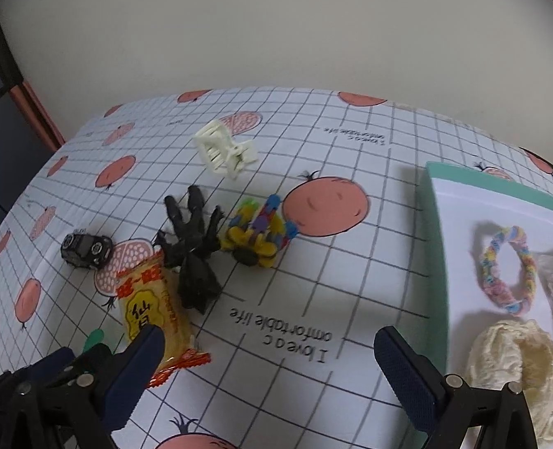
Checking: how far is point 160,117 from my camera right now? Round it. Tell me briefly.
Around 38 centimeters.

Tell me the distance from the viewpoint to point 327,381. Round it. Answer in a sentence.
I'd estimate 12 centimeters.

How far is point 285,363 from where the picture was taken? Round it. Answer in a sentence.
Point 285,363 sits about 13 centimeters away.

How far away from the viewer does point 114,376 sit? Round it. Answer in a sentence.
The depth is 6 centimeters.

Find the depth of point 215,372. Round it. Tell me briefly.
Close to 13 centimeters.

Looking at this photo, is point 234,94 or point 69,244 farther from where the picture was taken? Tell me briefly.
Point 234,94.

